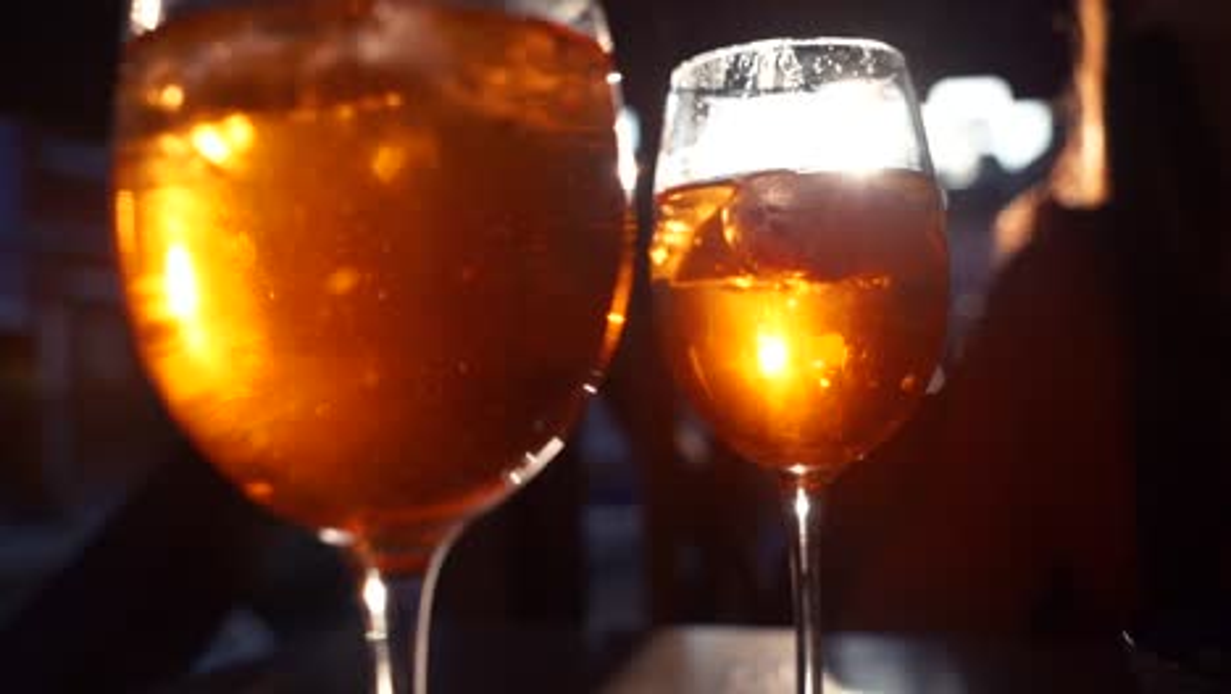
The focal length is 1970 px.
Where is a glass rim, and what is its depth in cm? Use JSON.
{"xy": [772, 46], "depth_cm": 50.7}
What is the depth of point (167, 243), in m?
0.370
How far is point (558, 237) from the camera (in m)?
0.376
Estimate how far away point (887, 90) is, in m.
0.512
